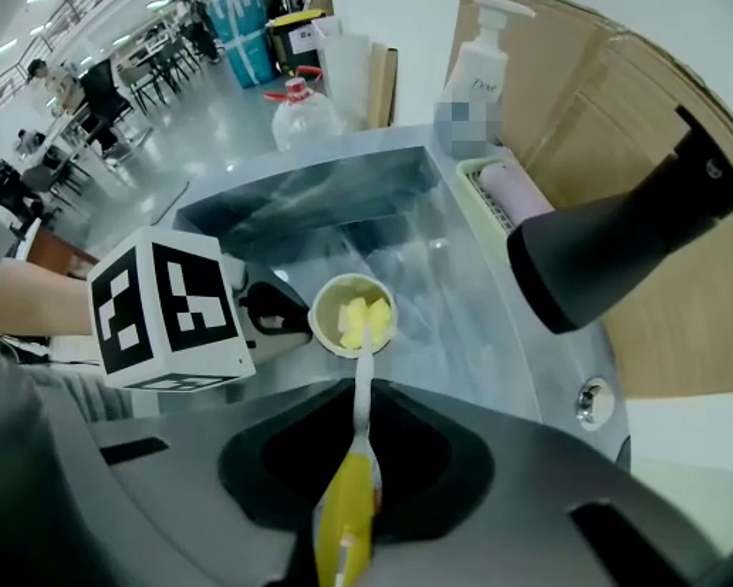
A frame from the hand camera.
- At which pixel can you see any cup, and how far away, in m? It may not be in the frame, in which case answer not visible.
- (354, 317), 0.239 m
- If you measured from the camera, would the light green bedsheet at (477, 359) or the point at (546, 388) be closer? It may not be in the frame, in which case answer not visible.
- not visible
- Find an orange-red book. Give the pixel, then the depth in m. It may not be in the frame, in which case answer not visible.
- not visible
